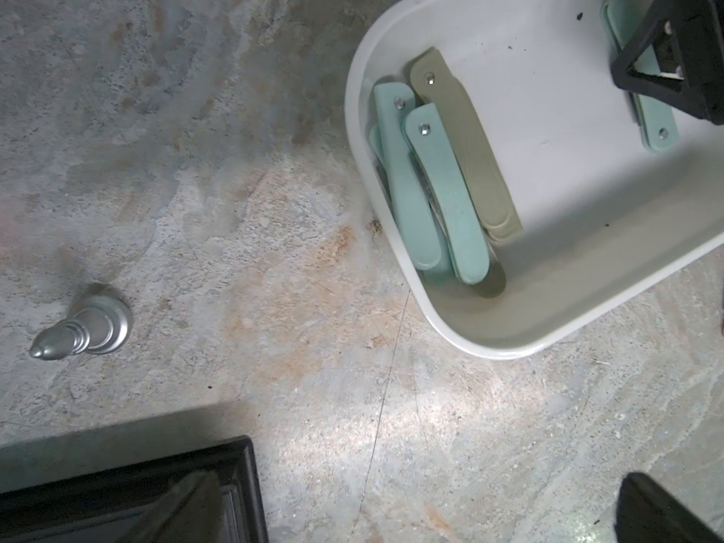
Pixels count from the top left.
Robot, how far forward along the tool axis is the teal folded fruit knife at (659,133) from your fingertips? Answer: 215 mm
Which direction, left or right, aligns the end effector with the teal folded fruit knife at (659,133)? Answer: Right
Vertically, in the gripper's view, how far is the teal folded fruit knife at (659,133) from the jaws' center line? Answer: Up by 38 mm
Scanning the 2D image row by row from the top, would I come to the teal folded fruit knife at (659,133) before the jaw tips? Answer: Yes
